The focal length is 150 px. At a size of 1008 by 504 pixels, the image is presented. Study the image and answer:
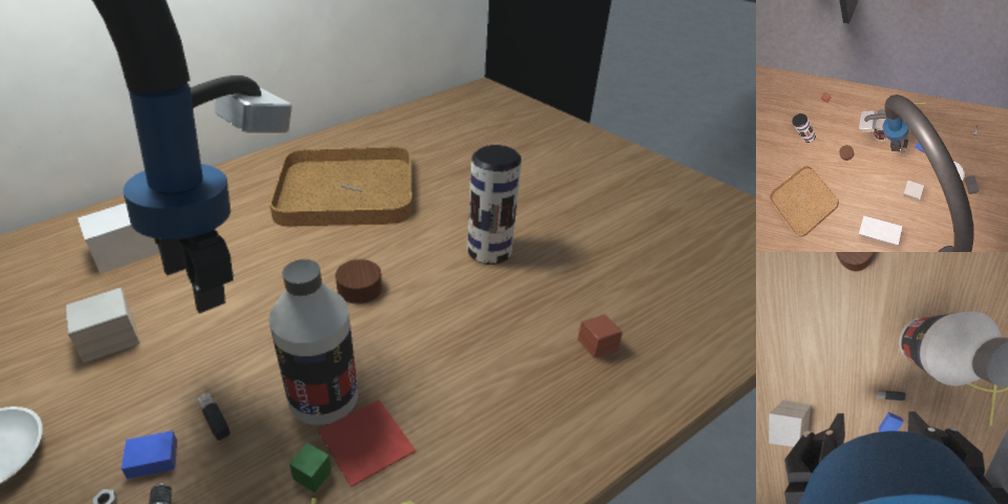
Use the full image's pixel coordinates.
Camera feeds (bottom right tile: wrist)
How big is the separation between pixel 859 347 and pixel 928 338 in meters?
0.123

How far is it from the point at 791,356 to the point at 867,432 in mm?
193

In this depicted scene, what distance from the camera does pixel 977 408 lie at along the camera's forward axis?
29.9 centimetres

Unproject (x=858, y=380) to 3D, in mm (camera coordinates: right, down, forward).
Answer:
(-42, 4, 251)

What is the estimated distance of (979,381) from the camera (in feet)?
0.921

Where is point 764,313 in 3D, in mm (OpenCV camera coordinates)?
(-171, -94, 199)

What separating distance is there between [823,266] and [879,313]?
0.097 m

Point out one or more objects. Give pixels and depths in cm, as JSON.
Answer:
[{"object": "plug", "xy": [891, 395], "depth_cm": 25.5}, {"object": "block", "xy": [891, 422], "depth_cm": 27.0}, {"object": "bottle", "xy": [966, 350], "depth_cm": 11.5}]

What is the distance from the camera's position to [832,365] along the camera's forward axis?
0.237 m

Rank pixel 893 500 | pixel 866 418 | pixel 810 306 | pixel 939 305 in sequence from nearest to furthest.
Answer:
pixel 893 500, pixel 810 306, pixel 939 305, pixel 866 418

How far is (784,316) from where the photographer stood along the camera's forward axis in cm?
20.5

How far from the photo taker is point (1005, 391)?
29.4 centimetres

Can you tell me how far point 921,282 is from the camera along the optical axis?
0.708 ft

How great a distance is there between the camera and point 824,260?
190mm

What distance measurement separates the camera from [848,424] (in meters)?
0.278

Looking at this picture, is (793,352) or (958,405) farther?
(958,405)

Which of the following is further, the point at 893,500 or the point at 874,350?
the point at 874,350

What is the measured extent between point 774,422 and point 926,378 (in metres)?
0.253
